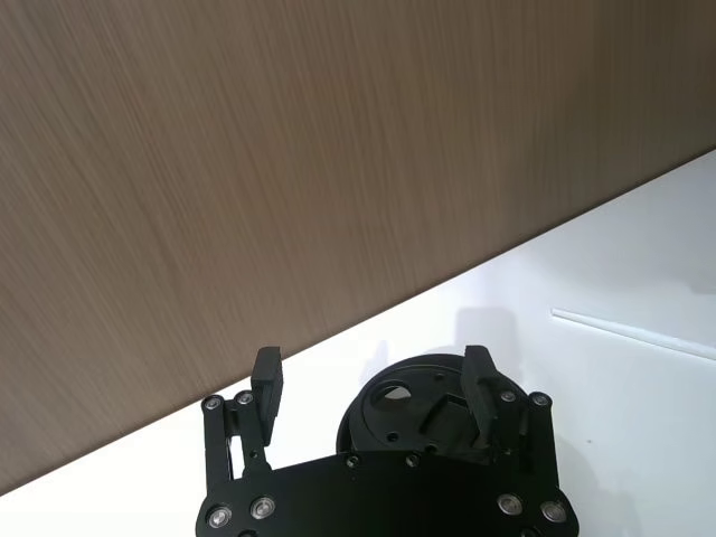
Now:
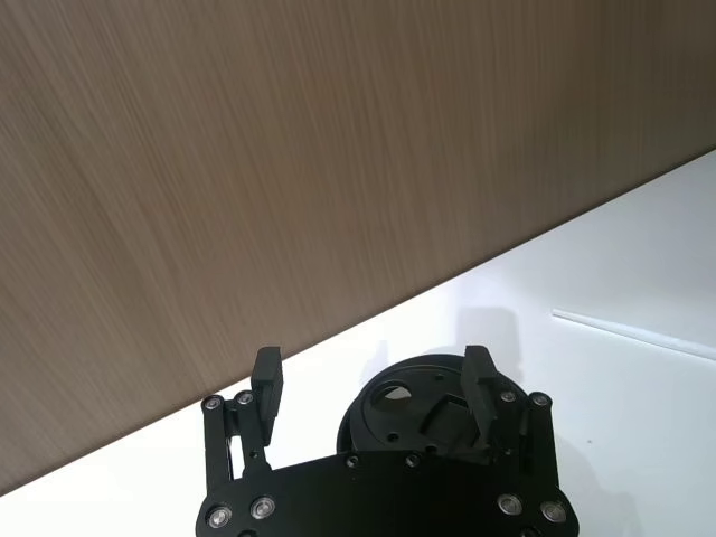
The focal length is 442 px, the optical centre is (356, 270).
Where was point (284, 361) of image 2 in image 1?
[284, 361]
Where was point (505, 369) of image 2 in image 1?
[505, 369]
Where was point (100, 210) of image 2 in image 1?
[99, 210]
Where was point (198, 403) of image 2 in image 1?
[198, 403]
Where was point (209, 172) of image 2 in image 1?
[208, 172]
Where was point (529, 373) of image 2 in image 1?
[529, 372]
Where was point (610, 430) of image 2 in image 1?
[610, 429]
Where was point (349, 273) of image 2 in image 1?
[349, 273]
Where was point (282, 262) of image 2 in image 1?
[282, 261]
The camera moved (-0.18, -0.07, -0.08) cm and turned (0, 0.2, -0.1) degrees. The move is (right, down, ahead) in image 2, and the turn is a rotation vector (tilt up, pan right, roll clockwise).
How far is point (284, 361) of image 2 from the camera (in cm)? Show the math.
Match in image 1: (284, 361)
Lens distortion: small
Corrected for the turn = (284, 361) rotated by (0, -0.2, 0.1) degrees = (282, 361)
Disparity in x = 282 − 284 = -2 px, too small to triangulate
Depth ≈ 42.4 cm
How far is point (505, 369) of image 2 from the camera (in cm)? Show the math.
Match in image 1: (505, 369)
Lens distortion: small
Corrected for the turn = (505, 369) rotated by (0, -0.2, 0.1) degrees = (503, 369)
Disparity in x = 503 − 505 = -2 px, too small to triangulate
Depth ≈ 34.5 cm
